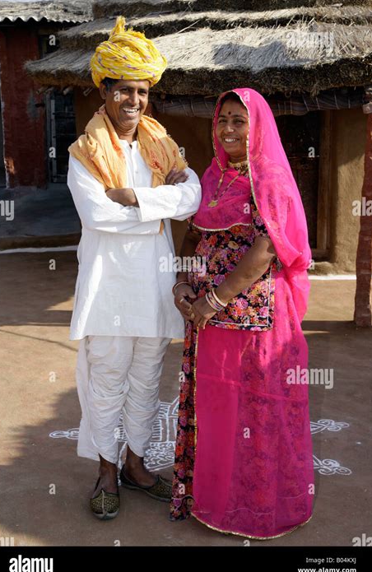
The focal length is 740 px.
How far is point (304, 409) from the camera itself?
3.27 m

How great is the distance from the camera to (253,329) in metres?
3.13

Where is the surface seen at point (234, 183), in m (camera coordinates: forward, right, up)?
(3.13, 0.21, 0.44)

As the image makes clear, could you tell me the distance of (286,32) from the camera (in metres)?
7.05

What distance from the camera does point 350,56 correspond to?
6.31 m

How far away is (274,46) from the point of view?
22.2 feet

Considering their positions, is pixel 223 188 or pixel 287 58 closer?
pixel 223 188

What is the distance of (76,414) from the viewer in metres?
4.71

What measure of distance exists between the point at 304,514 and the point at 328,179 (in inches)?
221

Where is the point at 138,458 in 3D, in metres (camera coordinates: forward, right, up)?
(3.63, -0.23, -0.85)

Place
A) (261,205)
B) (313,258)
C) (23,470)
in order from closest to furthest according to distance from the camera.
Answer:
(261,205), (23,470), (313,258)

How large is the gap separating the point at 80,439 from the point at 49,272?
17.3 feet

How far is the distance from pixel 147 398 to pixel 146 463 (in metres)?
0.70

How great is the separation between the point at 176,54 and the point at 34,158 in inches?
231

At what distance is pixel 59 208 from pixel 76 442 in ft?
25.8

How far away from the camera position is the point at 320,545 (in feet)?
10.6

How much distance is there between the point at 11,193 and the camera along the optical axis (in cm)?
1245

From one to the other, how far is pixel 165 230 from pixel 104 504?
4.26 ft

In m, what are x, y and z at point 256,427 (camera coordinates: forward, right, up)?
(3.18, 0.30, -0.61)

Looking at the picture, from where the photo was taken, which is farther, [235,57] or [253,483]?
[235,57]

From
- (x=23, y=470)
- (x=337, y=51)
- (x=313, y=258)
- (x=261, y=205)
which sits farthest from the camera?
(x=313, y=258)

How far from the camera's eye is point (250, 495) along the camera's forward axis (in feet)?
10.5

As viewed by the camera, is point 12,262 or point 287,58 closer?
point 287,58
